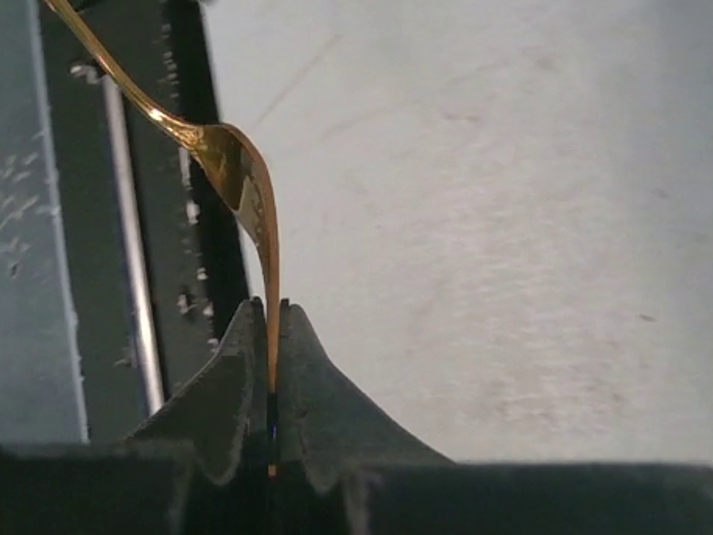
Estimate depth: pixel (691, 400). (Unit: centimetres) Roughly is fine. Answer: Approximately 20 cm.
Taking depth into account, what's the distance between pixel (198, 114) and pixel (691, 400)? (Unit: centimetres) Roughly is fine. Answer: Estimated: 24 cm.
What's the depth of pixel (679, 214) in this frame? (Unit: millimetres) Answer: Depth: 197 mm.
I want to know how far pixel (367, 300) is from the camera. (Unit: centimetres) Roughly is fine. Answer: Looks like 26 cm.
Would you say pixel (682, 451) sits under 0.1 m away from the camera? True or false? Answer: False.
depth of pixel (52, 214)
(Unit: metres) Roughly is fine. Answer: The camera is 0.39 m from pixel (52, 214).
